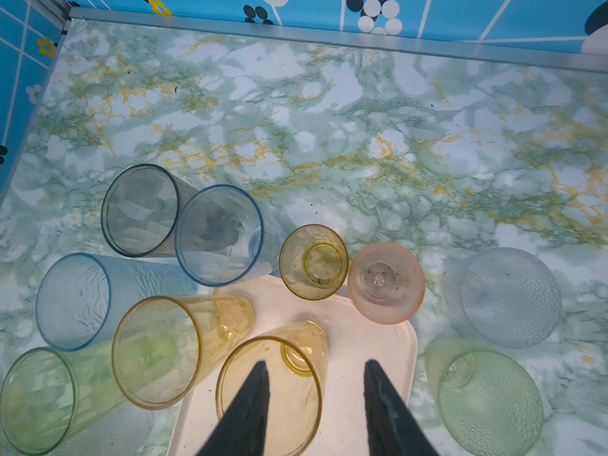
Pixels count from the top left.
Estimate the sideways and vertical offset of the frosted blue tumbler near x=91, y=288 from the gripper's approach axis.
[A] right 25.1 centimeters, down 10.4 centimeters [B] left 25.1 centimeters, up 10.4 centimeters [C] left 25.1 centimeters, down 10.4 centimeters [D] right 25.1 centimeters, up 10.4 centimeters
C
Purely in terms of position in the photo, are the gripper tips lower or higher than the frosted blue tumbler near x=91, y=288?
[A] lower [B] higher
A
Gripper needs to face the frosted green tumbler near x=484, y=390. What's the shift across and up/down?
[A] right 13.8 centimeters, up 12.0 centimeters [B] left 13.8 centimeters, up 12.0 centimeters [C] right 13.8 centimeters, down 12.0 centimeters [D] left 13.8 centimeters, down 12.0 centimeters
C
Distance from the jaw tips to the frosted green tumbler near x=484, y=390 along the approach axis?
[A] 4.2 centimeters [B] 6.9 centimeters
B
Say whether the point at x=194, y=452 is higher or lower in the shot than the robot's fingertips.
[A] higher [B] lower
B
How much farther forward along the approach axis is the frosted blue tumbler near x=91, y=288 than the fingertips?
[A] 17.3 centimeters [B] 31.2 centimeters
A
